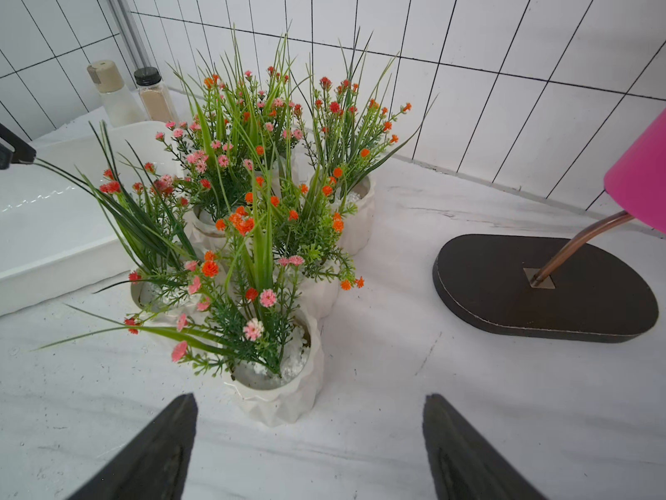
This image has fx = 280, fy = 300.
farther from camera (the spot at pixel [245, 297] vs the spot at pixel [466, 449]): spot at pixel [245, 297]
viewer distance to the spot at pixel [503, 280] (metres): 0.329
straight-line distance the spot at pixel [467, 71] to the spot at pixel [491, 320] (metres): 0.318
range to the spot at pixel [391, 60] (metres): 0.440
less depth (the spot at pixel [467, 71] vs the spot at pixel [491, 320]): spot at pixel [491, 320]
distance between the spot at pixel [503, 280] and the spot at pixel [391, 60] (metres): 0.339
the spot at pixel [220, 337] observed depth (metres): 0.177
